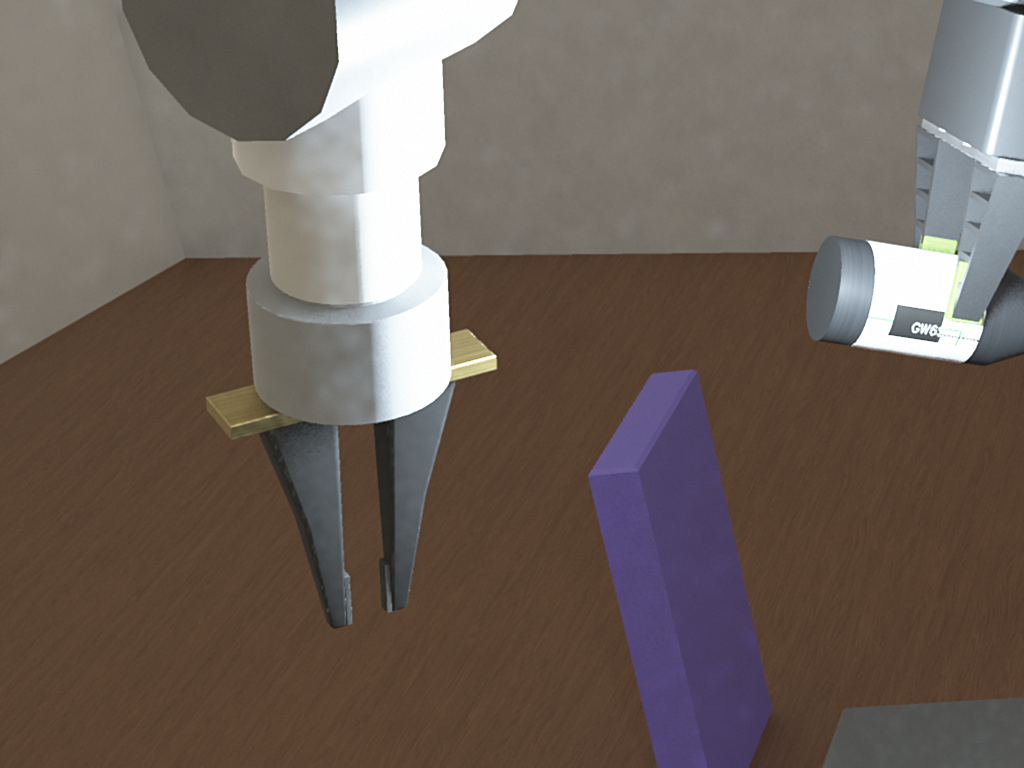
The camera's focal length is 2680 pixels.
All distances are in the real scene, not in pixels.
| distance between the point at [606, 389] and the point at [426, 203] | 0.90 m |
| depth at the point at [904, 146] | 4.08 m |
| estimated depth of the point at [426, 203] | 4.68 m |
| sensor-to-point at [222, 139] distance | 4.89 m |
| 3D dist the point at [127, 362] to the point at [904, 146] | 1.37 m |
| farther from lens, the point at [606, 389] or the point at [446, 74] | the point at [446, 74] |
| measured depth of the point at [464, 1] | 0.88 m |
